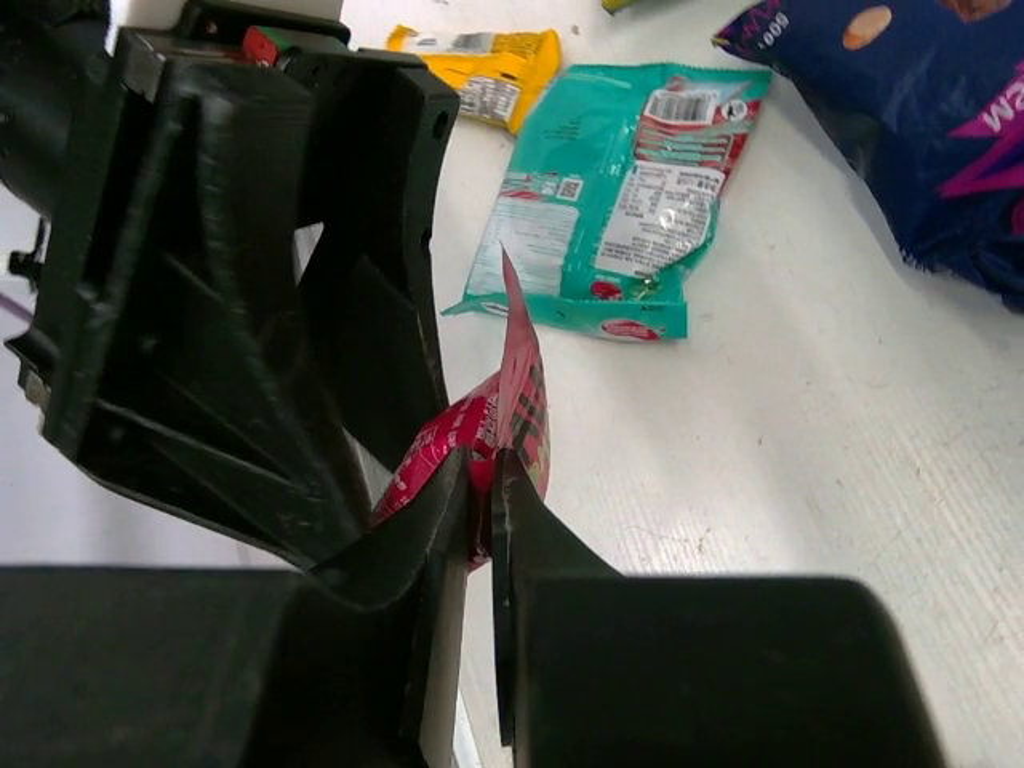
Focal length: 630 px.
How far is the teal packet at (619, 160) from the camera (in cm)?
33.8
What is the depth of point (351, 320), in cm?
18.3
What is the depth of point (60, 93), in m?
0.125
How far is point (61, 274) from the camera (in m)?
0.122
